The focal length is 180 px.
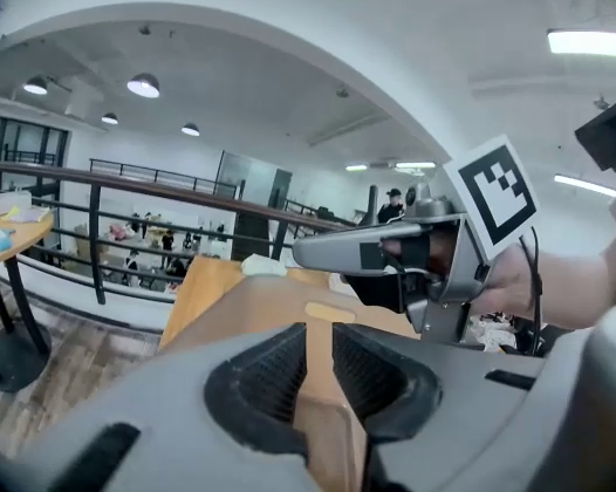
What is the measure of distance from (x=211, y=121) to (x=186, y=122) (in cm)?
77.2

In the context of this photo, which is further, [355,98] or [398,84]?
[355,98]

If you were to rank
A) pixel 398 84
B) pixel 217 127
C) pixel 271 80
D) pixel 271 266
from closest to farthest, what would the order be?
pixel 271 266 < pixel 398 84 < pixel 271 80 < pixel 217 127

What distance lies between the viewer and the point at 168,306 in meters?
1.138

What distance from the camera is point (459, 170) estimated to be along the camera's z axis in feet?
0.272

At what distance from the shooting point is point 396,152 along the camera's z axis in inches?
172.58

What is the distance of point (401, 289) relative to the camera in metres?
0.145

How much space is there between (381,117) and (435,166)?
5.942 feet

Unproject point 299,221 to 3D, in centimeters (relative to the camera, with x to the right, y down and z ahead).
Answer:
(-6.2, -16.8, 122.4)

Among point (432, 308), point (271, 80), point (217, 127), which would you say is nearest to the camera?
point (432, 308)

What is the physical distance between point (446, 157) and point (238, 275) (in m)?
2.463

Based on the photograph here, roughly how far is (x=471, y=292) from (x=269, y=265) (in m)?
0.682

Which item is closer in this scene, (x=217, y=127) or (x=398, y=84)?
(x=398, y=84)

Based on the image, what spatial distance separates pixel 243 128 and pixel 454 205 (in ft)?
20.449

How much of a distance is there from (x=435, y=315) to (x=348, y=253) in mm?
95

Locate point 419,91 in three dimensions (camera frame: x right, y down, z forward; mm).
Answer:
(1073, -1487, 1165)

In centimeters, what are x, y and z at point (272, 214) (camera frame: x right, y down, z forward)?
(-23.5, -20.2, 113.2)

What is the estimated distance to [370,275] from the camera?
0.126 meters

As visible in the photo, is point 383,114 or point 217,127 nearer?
point 383,114

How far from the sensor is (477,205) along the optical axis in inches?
3.14

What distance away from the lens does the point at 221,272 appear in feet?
2.178

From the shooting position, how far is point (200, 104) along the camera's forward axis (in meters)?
3.599

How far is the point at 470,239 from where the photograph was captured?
8.7cm
